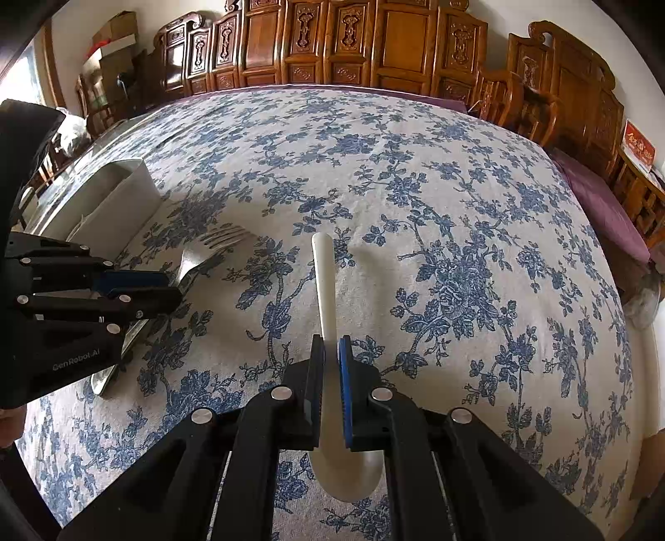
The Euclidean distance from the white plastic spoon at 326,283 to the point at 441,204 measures 14 centimeters.
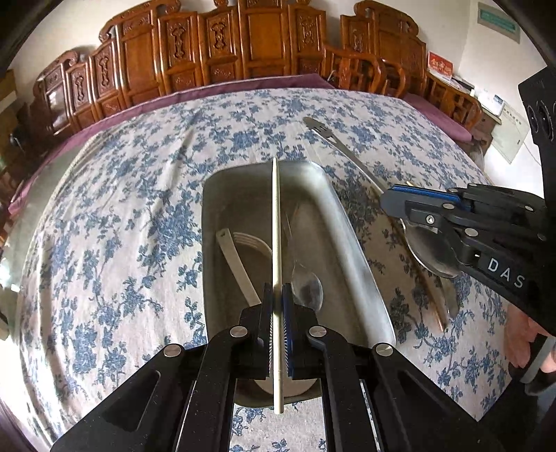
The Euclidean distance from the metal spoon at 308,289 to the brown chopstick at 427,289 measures 14 centimeters.
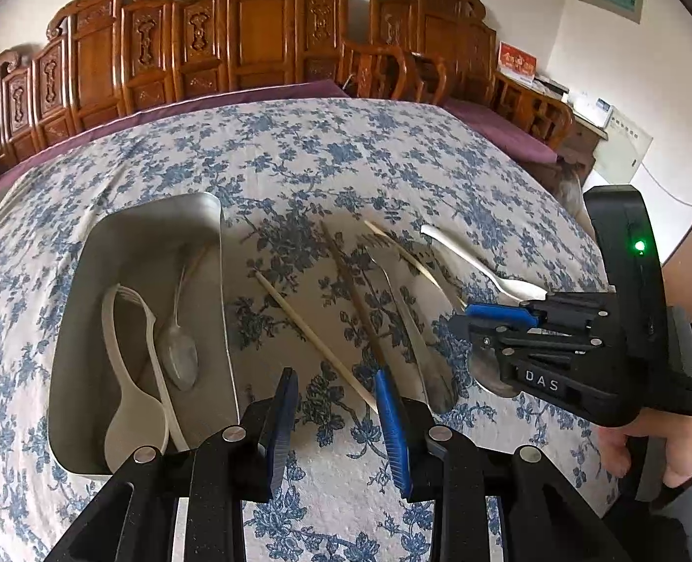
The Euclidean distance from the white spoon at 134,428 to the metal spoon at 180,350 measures 7 centimeters.
